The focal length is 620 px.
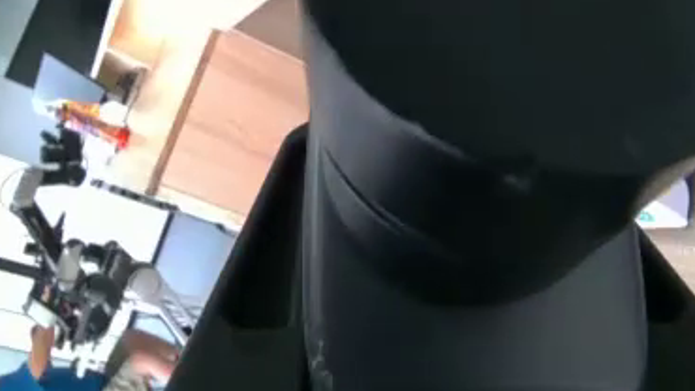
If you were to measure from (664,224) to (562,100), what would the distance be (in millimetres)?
450

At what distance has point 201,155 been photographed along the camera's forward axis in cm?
109.0

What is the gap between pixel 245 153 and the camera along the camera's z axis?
114.9 centimetres

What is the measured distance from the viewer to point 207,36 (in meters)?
1.089

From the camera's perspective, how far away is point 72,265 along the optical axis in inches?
78.36

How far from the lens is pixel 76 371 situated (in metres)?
2.795

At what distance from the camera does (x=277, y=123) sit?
116.1 cm

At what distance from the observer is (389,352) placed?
2.69 inches

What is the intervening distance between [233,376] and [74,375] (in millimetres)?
3060

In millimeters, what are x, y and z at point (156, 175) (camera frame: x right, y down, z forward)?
(-321, -34, 1050)

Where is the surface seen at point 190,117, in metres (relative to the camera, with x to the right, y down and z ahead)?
(-0.272, -0.137, 1.078)

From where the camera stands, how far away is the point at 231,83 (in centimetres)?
112.8

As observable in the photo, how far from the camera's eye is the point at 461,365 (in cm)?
6.8

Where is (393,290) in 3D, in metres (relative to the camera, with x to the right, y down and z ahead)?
(0.005, 0.011, 0.071)

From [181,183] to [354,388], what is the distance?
3.400ft

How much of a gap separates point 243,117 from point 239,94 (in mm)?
42
